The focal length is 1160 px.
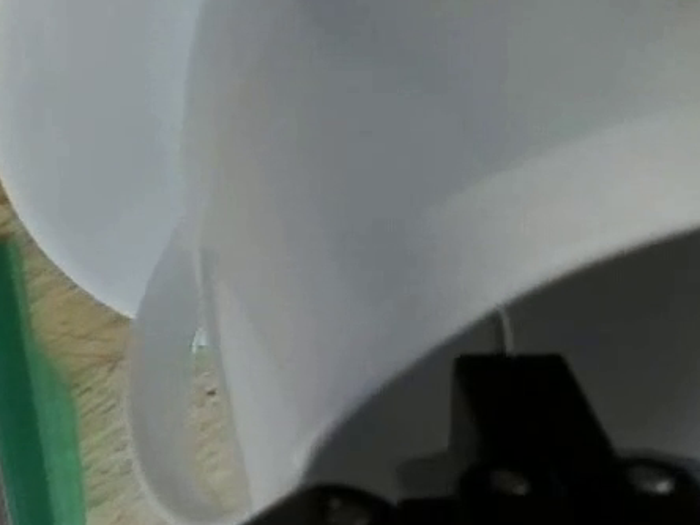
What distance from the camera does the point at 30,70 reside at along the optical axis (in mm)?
193

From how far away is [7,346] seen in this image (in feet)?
0.87

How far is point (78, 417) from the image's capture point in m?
0.30

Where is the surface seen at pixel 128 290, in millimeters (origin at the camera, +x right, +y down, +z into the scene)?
(-47, 6, 245)

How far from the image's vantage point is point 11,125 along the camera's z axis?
7.87 inches

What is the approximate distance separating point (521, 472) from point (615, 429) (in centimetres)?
7.9

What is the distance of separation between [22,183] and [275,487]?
0.314 ft

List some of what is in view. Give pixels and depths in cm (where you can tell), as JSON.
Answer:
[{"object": "spoon", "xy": [503, 333]}, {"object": "saucer", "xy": [93, 78], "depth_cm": 20.0}]

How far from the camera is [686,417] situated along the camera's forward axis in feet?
0.65

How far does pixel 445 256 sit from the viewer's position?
127 mm

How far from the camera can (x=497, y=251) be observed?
4.88 inches

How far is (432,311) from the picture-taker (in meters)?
0.12

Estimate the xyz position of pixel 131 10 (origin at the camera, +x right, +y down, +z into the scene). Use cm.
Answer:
(-3.7, -4.2, 19.3)
